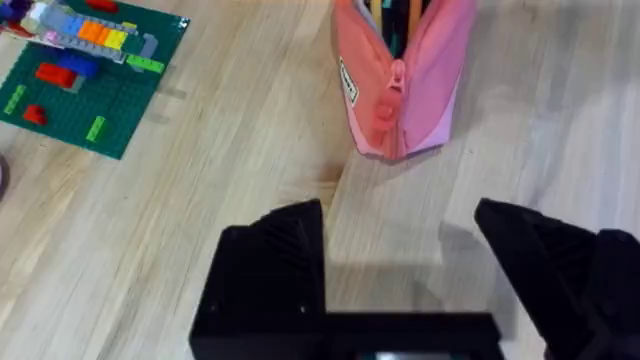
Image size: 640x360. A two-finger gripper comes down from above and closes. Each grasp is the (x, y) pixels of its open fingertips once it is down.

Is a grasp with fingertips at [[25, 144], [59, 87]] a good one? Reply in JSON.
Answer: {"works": false, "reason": "blocked"}

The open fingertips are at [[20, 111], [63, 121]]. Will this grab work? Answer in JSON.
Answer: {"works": true}

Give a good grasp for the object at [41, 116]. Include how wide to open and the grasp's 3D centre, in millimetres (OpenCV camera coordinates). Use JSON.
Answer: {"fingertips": [[29, 133], [54, 101]], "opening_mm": 38, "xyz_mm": [-268, -65, 355]}

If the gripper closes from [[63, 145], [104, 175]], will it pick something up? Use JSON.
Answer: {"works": false, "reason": "misses"}

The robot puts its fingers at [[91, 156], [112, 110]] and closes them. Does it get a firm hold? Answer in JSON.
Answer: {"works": true}

